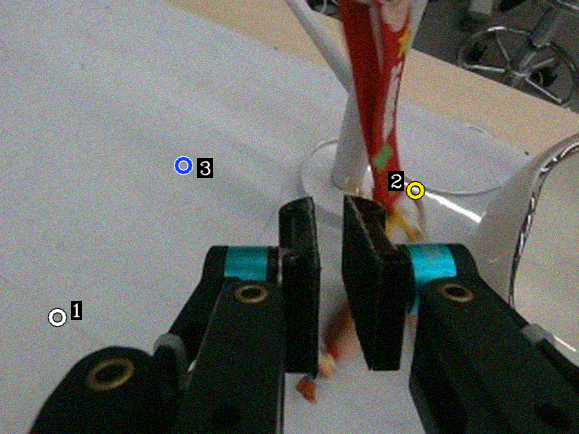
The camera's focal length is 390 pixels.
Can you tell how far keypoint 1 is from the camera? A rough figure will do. About 211 millimetres.
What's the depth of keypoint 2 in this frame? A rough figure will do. About 243 millimetres.
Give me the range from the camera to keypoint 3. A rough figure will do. About 258 millimetres.
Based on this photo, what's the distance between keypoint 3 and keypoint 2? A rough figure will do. About 149 millimetres.
